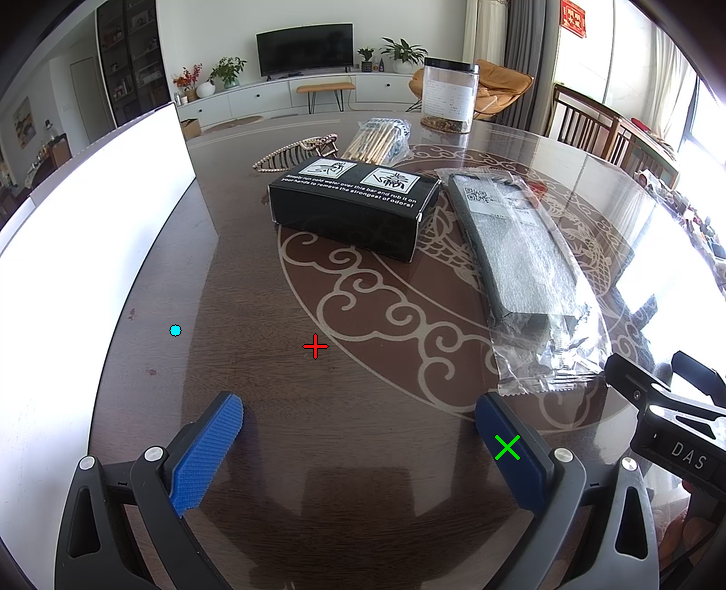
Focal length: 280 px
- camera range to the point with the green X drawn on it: 0.077 m.
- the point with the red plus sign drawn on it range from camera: 0.129 m.
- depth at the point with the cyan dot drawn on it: 0.134 m.
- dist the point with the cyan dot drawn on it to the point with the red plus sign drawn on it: 0.083 m.
